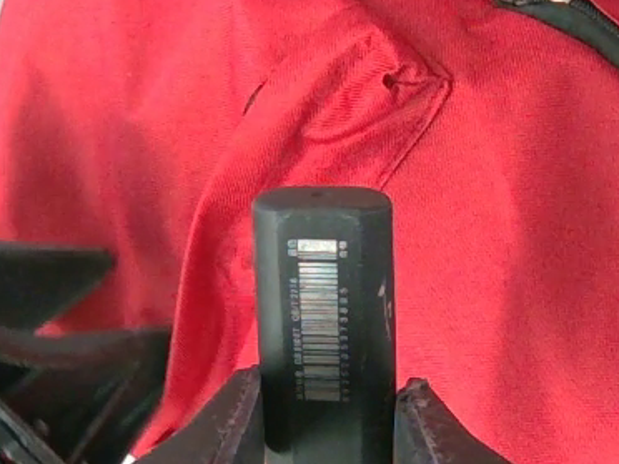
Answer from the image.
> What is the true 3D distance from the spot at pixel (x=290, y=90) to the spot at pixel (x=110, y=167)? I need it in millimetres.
118 millimeters
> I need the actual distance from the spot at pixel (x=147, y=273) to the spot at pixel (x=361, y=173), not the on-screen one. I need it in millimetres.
120 millimeters
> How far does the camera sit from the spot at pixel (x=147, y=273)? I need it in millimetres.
327 millimeters
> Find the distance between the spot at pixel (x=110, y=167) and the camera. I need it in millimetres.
332 millimeters
